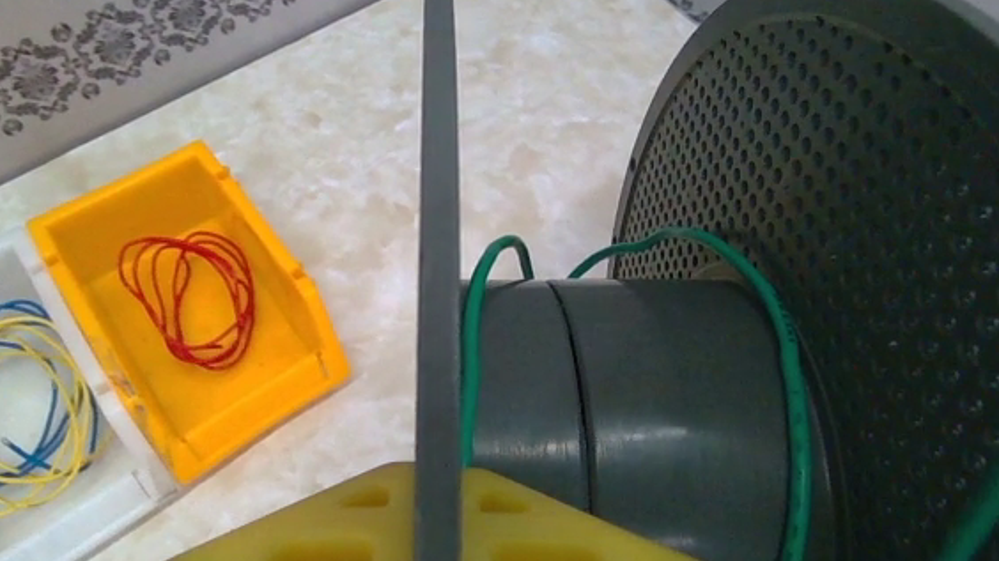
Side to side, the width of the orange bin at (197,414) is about 12.1 cm.
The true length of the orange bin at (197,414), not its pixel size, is 18.2 cm.
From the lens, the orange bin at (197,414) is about 44.6 cm away.
